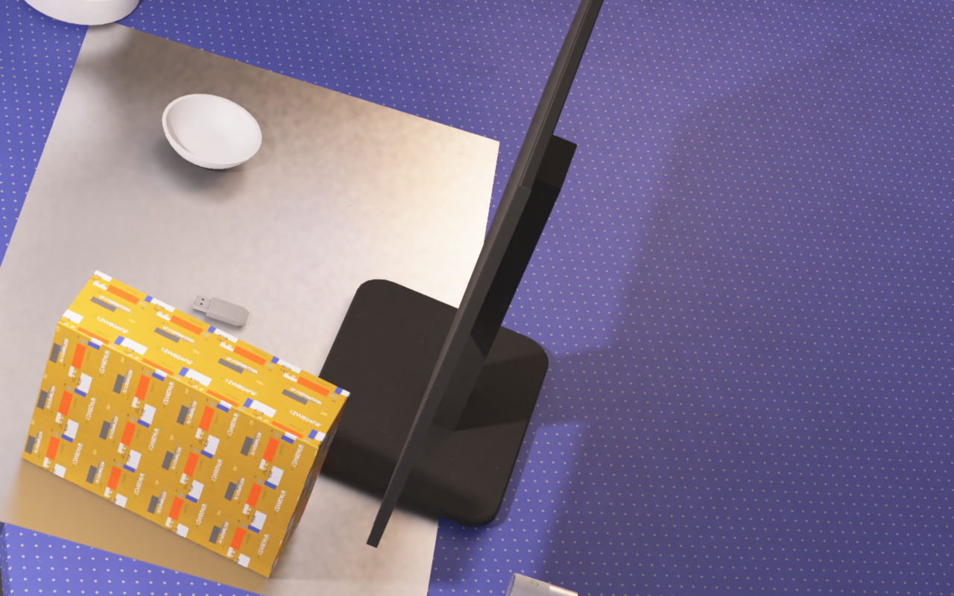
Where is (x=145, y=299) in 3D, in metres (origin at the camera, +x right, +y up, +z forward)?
(-0.236, -0.001, 1.817)

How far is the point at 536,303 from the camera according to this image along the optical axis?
2161mm

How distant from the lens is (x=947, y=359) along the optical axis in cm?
227.2

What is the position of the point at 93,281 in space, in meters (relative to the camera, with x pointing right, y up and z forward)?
(-0.273, 0.011, 1.813)

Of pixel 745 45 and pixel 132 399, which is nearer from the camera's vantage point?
pixel 132 399

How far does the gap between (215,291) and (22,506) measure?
28.7 centimetres

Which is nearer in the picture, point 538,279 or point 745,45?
point 538,279

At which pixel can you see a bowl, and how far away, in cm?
(211, 130), 218.3 cm

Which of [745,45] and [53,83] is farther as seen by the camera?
[745,45]

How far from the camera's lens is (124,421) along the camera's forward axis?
1815mm

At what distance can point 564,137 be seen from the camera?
2329 mm

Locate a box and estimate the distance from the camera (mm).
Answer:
(182, 422), 1796 mm

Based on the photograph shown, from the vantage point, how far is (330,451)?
1.959 metres

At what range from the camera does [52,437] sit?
72.87 inches

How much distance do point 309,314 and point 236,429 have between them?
30.0cm

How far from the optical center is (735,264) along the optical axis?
7.464 ft

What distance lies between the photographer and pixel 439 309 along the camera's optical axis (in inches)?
82.85

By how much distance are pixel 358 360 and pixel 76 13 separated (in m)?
0.433

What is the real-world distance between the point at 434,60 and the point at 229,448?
2.153ft
